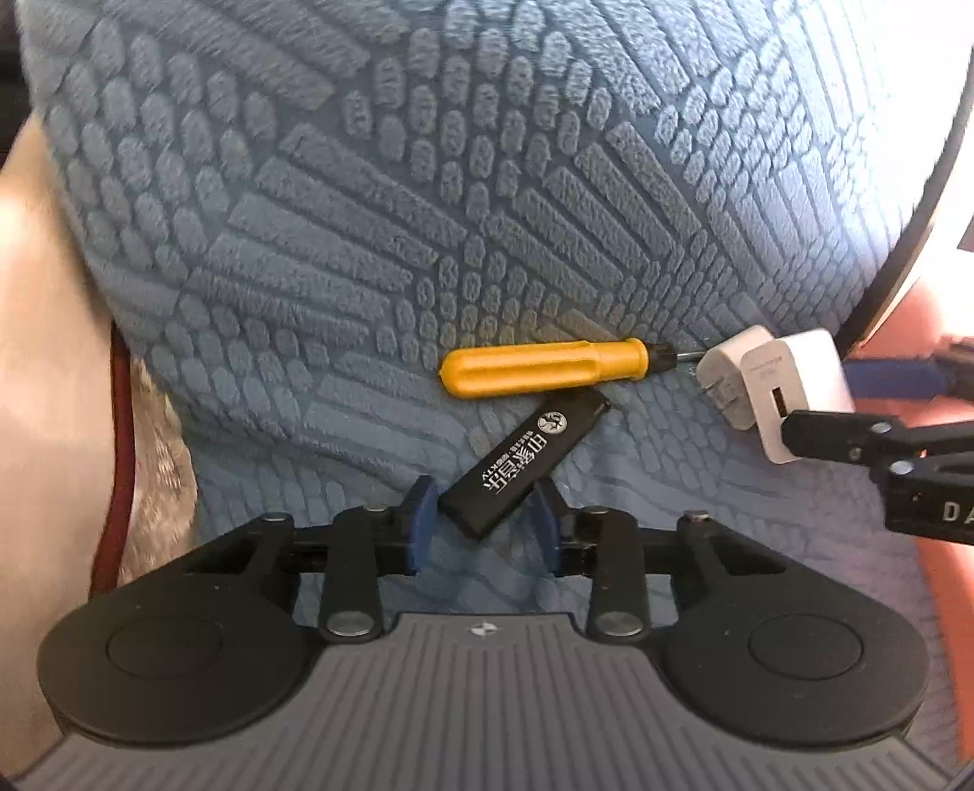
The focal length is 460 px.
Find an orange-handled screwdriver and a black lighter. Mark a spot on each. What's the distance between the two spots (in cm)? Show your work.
Orange-handled screwdriver: at (542, 369), depth ~ 16.6 cm
Black lighter: at (524, 463), depth ~ 15.9 cm
Gap across the image ~ 3.4 cm
Depth gap = 16.6 - 15.9 = 0.7 cm
Straight-line distance = sqrt(gap across the image**2 + depth gap**2) = sqrt(3.4**2 + 0.7**2) = 3.5 cm
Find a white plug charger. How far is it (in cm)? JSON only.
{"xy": [786, 390], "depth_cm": 16.1}
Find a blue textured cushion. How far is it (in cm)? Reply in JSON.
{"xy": [487, 183], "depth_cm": 11.1}
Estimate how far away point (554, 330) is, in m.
0.166
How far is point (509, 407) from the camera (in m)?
0.175
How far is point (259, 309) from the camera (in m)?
0.110
